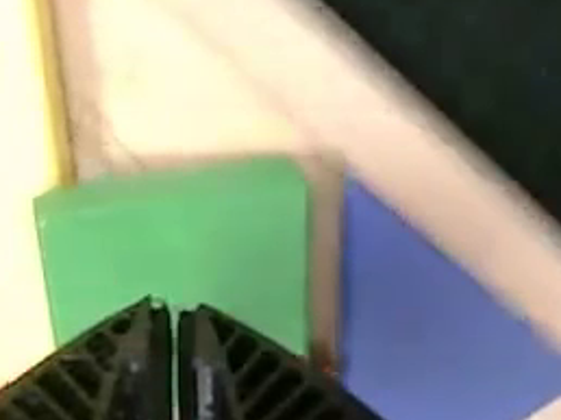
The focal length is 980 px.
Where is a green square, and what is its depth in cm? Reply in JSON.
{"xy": [216, 236], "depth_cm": 12.3}
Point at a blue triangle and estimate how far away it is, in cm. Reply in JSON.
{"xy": [438, 355], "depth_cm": 14.5}
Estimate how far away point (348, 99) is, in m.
0.12
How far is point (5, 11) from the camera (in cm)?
12.0
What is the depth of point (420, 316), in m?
0.14
